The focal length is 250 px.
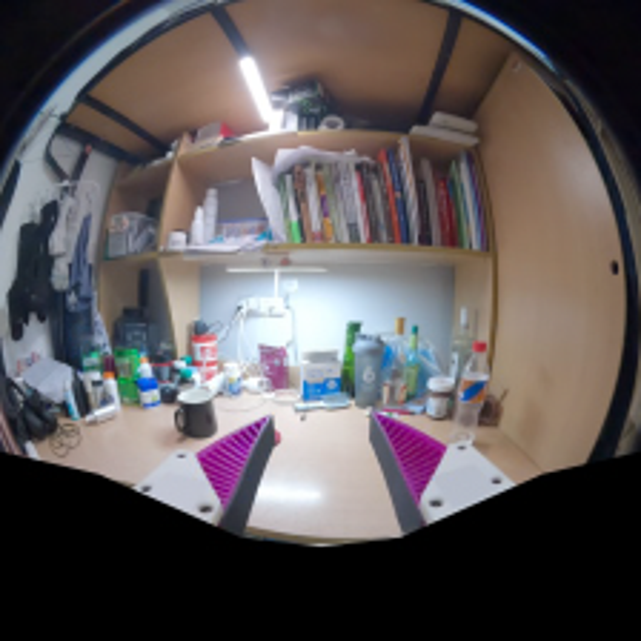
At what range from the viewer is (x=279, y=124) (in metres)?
0.595

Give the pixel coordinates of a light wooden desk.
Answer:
[321, 493]

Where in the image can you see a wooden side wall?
(539, 258)

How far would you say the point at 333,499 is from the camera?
0.343m

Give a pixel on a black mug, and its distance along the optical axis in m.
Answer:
(196, 419), 0.493 m

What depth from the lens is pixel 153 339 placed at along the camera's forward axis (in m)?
0.828

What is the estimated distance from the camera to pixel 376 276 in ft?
3.283

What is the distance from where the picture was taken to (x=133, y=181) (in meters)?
0.656

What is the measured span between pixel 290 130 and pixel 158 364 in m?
0.869

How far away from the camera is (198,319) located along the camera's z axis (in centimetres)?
93.6

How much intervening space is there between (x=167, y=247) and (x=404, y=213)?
73.0 centimetres

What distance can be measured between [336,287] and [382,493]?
0.801 metres

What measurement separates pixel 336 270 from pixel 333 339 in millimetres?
285

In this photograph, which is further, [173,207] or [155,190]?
[155,190]

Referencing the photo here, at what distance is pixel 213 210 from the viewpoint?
76.8cm

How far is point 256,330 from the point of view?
1.057 metres

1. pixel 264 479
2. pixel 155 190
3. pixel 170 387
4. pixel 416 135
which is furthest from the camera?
pixel 155 190

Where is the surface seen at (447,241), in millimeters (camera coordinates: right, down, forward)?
(372, -229, 649)

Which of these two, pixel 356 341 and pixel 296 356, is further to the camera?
pixel 296 356

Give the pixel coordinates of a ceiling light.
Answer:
[258,87]

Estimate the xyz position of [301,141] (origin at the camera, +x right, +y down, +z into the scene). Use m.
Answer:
(-0.062, -0.542, 0.621)
